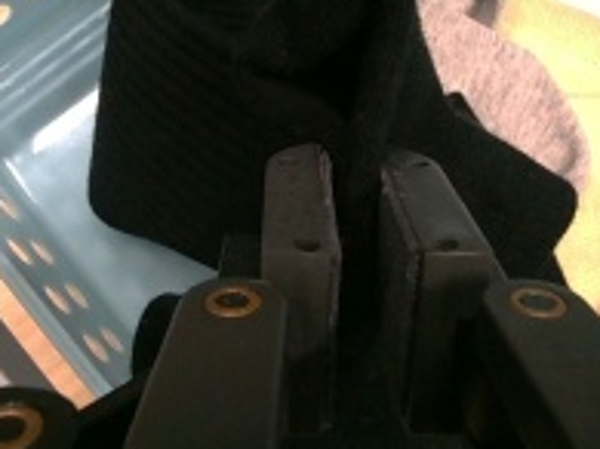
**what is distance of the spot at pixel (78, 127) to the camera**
201 mm

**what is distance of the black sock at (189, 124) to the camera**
151 mm

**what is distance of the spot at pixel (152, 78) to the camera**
151 mm

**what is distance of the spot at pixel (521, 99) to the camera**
178 mm

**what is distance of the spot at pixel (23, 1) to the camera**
184 mm

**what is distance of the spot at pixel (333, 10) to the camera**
115 mm

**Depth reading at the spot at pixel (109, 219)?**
182 mm

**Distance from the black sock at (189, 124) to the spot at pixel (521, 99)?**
90 mm

